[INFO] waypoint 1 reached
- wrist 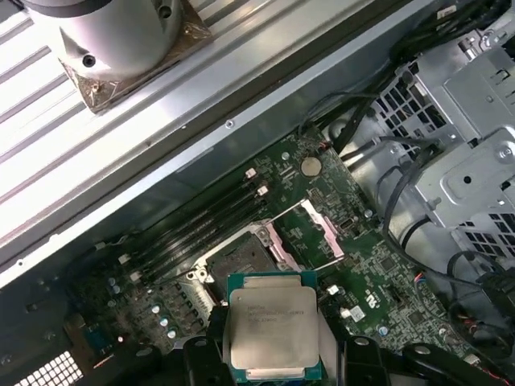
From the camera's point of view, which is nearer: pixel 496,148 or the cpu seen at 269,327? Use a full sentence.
Of the cpu seen at 269,327 and pixel 496,148, the one nearer the lens is the cpu seen at 269,327.
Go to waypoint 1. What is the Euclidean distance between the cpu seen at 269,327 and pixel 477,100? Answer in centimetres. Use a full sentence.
Between the cpu seen at 269,327 and pixel 477,100, the distance is 23.1 cm.
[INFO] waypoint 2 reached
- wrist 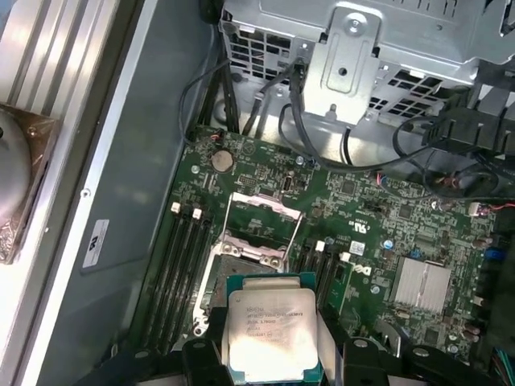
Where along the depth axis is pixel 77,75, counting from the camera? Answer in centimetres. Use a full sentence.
The depth of pixel 77,75 is 34.1 cm.
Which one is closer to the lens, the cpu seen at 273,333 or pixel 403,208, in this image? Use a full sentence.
For the cpu seen at 273,333 versus pixel 403,208, closer to the camera is the cpu seen at 273,333.
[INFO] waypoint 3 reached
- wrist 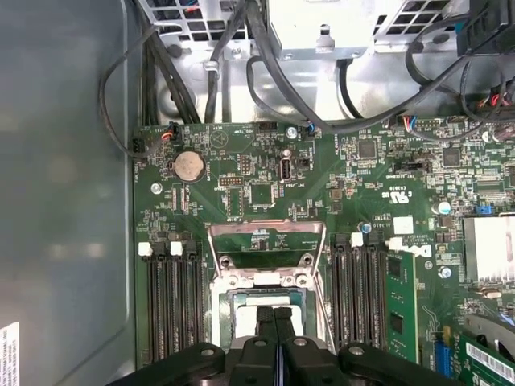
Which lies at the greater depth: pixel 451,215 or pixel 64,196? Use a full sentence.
Of pixel 451,215 and pixel 64,196, the one sitting further away is pixel 451,215.
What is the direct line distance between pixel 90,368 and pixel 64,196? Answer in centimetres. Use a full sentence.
Pixel 64,196 lies at a distance from pixel 90,368 of about 9.1 cm.
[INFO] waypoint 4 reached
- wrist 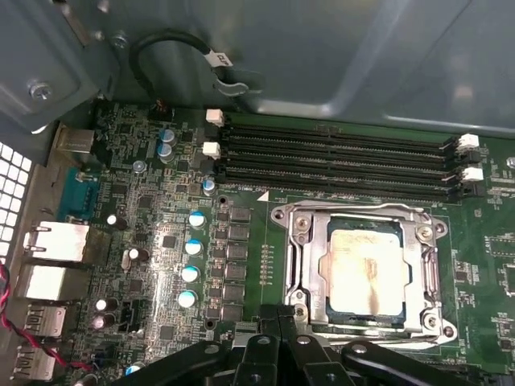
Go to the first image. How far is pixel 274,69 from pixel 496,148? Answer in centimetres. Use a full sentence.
The direct distance between pixel 274,69 and pixel 496,148 works out to 18.7 cm.
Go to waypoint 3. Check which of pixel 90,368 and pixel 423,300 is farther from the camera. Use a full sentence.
Comparing how far pixel 90,368 and pixel 423,300 are from the camera, the farther is pixel 423,300.
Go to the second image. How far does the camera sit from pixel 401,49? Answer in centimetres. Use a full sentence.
From the look of it, pixel 401,49 is 23.2 cm from the camera.
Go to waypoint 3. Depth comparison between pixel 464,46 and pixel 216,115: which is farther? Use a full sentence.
Of pixel 464,46 and pixel 216,115, the more remote from the camera is pixel 216,115.
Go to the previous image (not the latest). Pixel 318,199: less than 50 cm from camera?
yep
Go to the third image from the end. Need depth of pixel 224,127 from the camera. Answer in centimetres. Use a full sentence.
In camera coordinates, pixel 224,127 has a depth of 32.7 cm.
